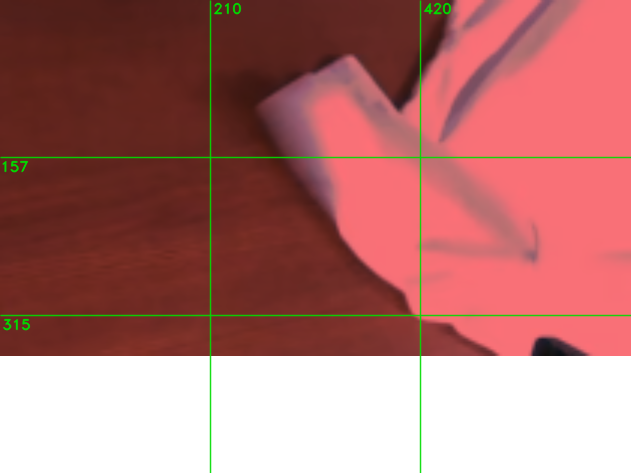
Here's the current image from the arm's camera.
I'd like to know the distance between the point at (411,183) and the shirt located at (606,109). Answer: 20.0 centimeters
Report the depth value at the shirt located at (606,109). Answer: 47.9 centimeters
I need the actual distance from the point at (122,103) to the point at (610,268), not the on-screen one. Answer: 34.4 centimeters
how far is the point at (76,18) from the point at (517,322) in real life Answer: 32.5 centimeters
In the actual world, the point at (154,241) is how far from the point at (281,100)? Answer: 10.9 centimeters
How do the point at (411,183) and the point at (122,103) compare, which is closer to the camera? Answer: the point at (122,103)
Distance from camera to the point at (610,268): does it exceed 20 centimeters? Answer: yes
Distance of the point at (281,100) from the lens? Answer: 34.2 centimeters
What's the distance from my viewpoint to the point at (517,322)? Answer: 38.3 centimeters
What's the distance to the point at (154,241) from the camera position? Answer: 30.5 centimeters
